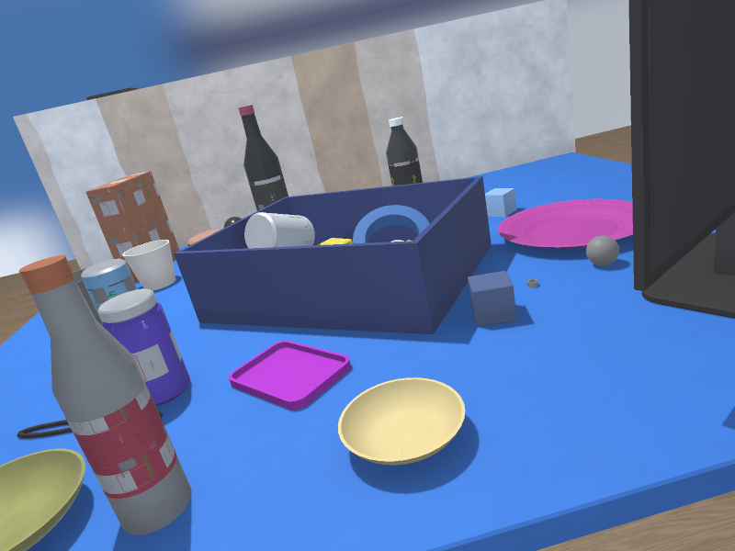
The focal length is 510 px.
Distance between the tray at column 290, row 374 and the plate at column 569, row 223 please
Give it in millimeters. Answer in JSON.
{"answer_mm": 554}
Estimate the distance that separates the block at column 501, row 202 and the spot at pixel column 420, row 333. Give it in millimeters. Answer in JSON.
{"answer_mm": 456}
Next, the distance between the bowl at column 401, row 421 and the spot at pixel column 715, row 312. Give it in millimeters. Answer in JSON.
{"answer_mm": 352}
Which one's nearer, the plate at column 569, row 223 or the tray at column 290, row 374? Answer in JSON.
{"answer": "tray"}
